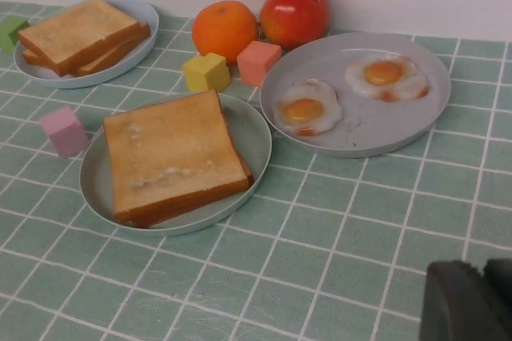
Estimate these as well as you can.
Operator: In the real world, how wide is the toast seen at (180, 168) (meters)? A rough figure will do. Leave out the unit.
Robot: 0.11
Operator: Is the egg seen at (308, 108)'s width under 0.17 m?
Robot: Yes.
Operator: Estimate the true distance between the toast seen at (180, 168) and the plate seen at (381, 125). (Unit: meters) A rough figure will do. Leave out the unit.
Robot: 0.20
